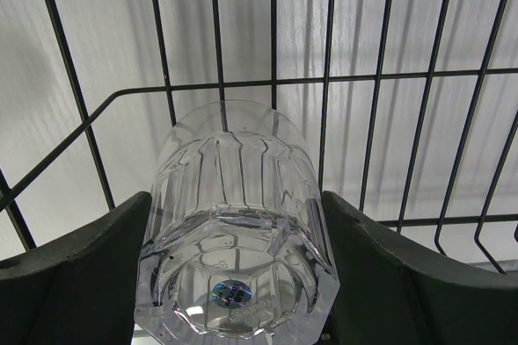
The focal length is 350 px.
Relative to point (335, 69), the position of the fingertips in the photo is lower.
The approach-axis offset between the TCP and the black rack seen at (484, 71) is 8 centimeters.
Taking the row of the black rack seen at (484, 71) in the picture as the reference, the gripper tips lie below it.
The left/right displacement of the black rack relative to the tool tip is 14 centimeters right.
